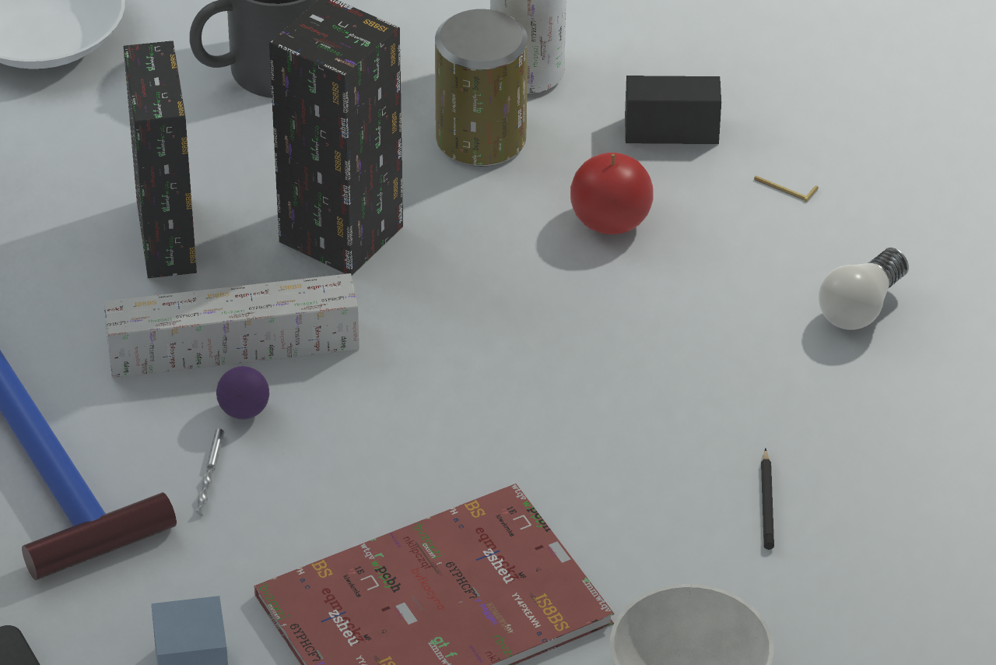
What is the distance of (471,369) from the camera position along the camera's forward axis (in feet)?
8.996

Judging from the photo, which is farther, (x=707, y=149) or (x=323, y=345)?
(x=707, y=149)

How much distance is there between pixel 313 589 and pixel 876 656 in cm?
40.2

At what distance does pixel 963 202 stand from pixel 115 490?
73.0 centimetres

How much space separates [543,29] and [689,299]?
0.277 m

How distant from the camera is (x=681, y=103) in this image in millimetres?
2902

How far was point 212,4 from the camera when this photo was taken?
115.15 inches

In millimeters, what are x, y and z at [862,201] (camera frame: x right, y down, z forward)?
(292, -105, 2883)

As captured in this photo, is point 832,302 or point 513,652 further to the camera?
point 832,302

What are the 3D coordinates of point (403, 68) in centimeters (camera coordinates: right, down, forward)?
(-7.9, -22.1, 300.1)

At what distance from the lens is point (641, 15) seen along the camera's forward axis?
305.3 centimetres

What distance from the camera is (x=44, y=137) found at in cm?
293.4

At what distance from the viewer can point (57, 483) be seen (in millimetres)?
2622

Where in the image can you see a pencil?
[767, 501]

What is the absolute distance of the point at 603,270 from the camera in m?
2.823

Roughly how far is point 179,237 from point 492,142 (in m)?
0.275

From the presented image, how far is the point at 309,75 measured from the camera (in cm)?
269.8

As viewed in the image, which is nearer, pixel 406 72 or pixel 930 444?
pixel 930 444

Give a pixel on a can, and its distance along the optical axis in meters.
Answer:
(481,87), 2.848 meters
